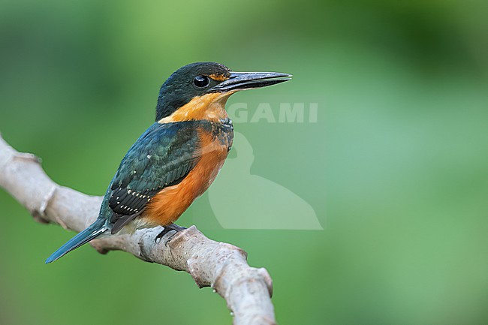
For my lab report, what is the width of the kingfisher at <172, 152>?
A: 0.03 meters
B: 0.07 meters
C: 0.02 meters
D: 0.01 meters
A
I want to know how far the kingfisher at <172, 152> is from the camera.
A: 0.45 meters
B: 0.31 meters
A
